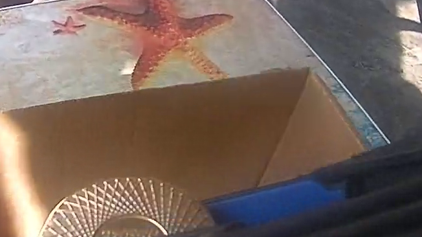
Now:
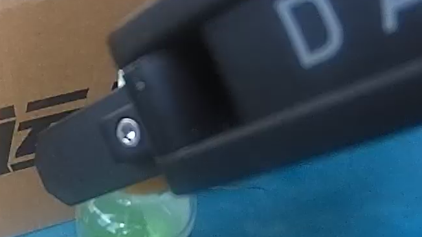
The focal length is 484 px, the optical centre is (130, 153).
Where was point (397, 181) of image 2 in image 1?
out of view
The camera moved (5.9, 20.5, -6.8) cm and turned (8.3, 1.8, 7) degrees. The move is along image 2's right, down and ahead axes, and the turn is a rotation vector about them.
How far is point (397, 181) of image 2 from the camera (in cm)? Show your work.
Match in image 1: out of view, so can't triangulate
Depth ~ 25.3 cm
